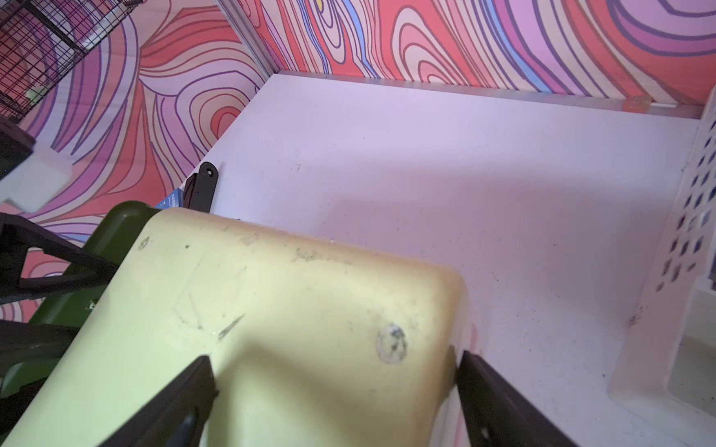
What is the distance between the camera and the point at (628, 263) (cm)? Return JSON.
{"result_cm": 26.7}
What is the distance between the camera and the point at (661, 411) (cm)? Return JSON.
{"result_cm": 19.3}
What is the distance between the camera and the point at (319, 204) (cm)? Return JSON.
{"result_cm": 44.1}
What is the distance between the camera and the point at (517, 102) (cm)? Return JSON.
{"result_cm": 39.5}
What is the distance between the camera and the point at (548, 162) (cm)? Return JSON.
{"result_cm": 33.9}
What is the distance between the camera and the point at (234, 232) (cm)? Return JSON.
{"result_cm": 12.4}
